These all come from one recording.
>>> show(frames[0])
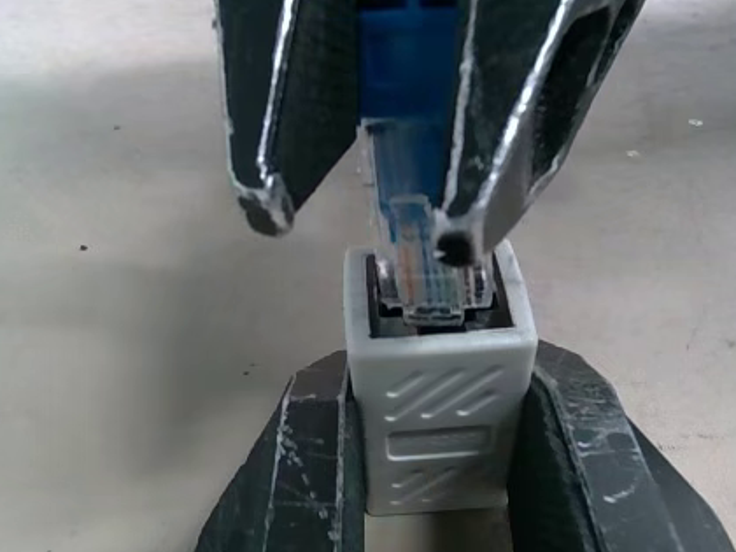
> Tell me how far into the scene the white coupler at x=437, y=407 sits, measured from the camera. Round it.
The depth is 0.08 m.
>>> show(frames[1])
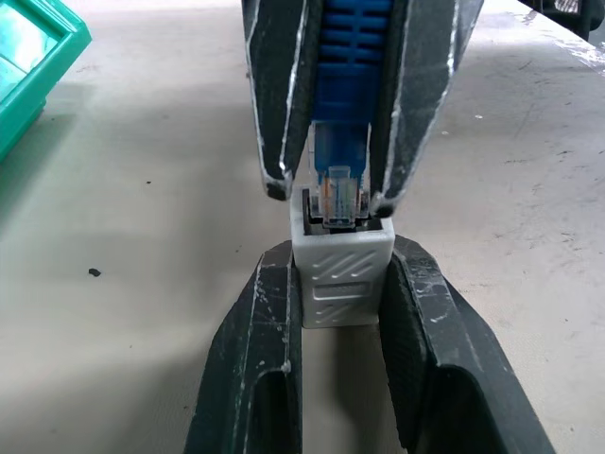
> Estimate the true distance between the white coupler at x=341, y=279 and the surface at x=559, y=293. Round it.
About 0.06 m, straight-line.
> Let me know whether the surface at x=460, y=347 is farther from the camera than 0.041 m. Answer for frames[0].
yes
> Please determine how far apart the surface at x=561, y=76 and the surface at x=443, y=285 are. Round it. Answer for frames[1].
approx 0.17 m
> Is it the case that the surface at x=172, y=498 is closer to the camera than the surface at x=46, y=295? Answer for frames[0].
yes
